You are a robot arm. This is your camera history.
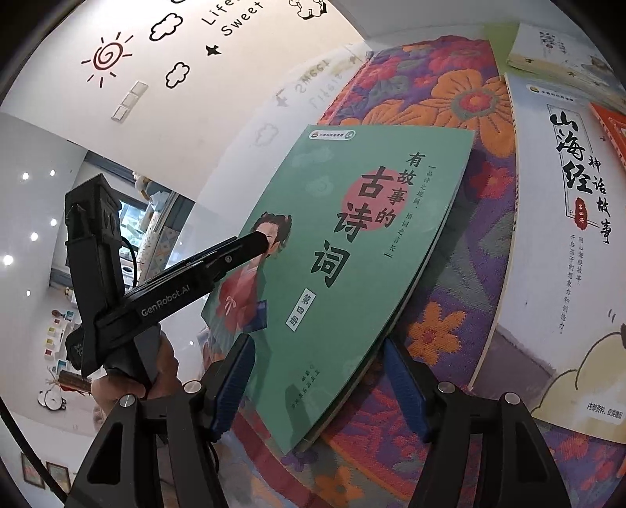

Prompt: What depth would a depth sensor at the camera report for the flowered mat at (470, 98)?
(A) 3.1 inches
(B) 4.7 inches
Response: B

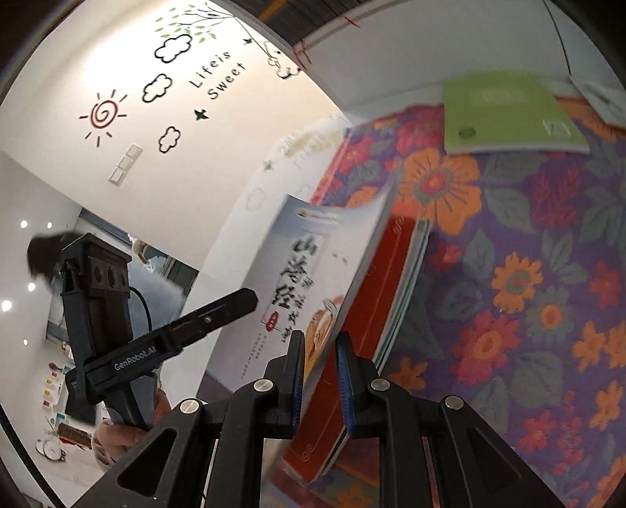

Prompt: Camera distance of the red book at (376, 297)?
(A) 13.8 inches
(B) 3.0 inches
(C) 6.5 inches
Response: C

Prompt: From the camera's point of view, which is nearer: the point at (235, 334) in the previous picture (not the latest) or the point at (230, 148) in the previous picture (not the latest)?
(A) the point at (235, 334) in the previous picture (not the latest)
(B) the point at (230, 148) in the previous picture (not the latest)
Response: A

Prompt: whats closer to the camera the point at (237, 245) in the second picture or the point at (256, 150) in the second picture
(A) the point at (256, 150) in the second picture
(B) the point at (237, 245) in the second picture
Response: B

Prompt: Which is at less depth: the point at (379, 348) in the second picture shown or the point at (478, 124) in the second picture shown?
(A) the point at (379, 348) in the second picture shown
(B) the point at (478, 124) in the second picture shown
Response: A

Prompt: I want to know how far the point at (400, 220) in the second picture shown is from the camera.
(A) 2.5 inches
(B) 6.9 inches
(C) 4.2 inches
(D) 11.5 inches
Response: B

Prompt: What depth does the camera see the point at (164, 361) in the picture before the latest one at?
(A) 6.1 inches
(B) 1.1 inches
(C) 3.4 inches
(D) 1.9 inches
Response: A

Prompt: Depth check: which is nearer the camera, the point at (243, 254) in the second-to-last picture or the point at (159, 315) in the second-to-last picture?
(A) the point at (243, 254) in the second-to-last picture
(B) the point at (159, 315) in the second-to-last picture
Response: B

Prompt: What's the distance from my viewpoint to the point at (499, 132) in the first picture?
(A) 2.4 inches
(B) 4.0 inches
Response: B

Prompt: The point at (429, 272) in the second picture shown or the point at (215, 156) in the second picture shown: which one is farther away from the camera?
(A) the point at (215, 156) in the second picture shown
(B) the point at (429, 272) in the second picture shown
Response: A

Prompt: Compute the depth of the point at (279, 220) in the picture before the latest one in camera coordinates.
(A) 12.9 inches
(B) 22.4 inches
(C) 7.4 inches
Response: C

